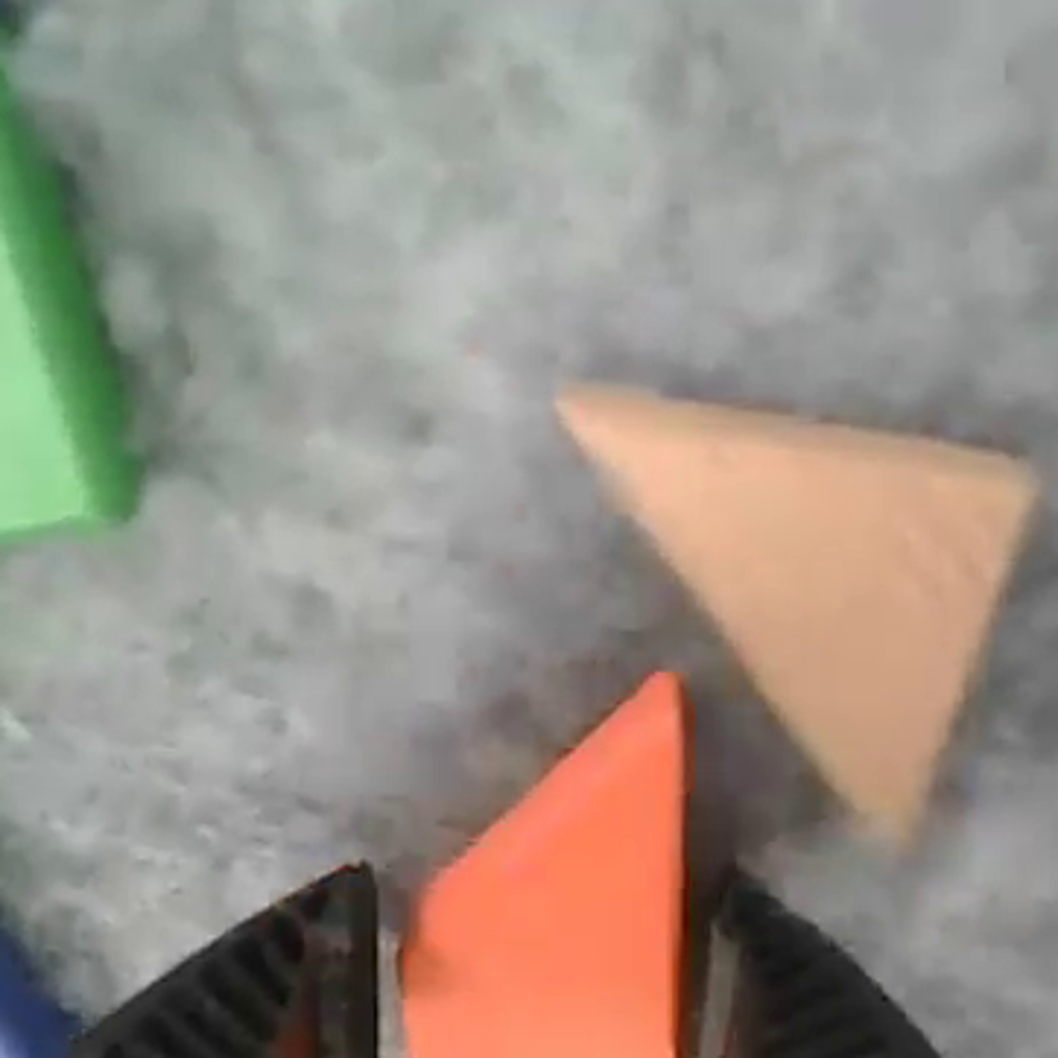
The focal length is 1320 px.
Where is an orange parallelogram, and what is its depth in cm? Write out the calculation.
Pixel: (550, 1009)
Edge pixels: (404, 997), (676, 1001)
Apparent size = sqrt((676 - 404)^2 + (1001 - 997)^2) = 272 px
Actual size: about 2.3 cm
Depth = focal length * actual size / apparent size = 1320 * 2.3 / 272 = 11.2 cm
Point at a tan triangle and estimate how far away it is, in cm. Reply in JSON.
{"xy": [822, 571], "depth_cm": 9.8}
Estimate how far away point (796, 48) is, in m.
0.09
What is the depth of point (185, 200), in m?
0.09
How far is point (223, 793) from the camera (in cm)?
11.8
